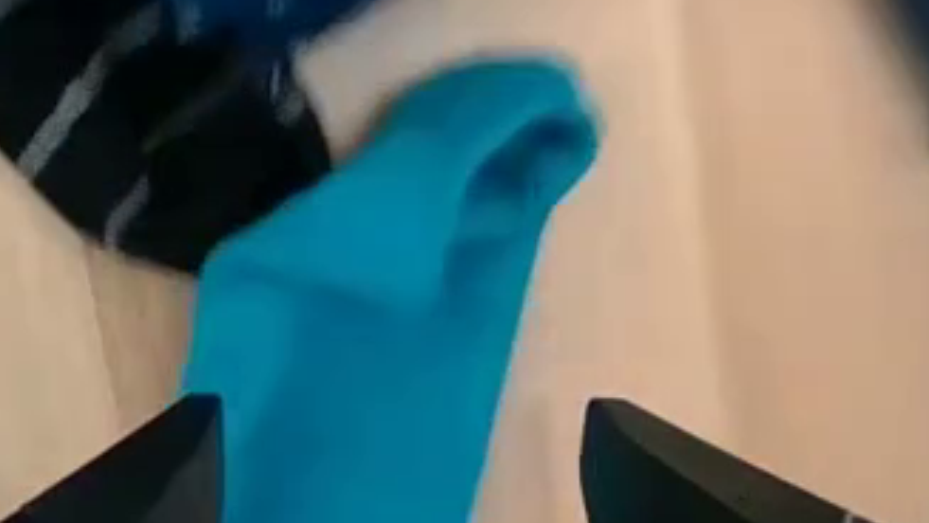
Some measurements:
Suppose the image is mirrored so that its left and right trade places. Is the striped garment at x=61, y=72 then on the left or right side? Right
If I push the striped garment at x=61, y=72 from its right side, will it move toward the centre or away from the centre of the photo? Away from the centre
